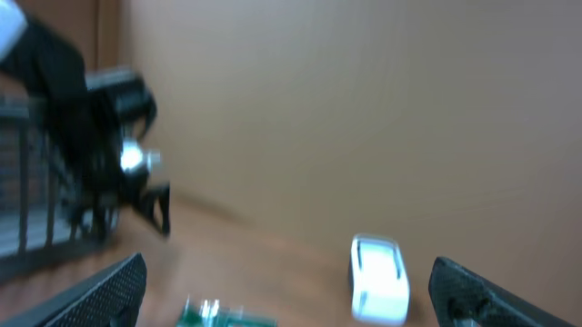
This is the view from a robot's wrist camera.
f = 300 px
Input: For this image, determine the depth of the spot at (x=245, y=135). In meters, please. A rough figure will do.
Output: The spot at (x=245, y=135) has a depth from the camera of 0.77 meters.
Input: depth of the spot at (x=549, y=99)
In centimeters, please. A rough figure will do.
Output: From the viewpoint of this photo, the spot at (x=549, y=99) is 47 centimeters away.
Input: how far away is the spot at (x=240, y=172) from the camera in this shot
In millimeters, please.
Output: The spot at (x=240, y=172) is at a depth of 792 millimeters.
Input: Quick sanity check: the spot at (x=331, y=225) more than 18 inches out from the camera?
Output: Yes.
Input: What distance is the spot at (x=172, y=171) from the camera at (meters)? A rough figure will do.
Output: Seen from the camera, the spot at (x=172, y=171) lies at a depth of 0.92 meters.
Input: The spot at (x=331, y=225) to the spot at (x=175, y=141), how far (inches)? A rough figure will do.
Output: The spot at (x=175, y=141) lies at a distance from the spot at (x=331, y=225) of about 21 inches.
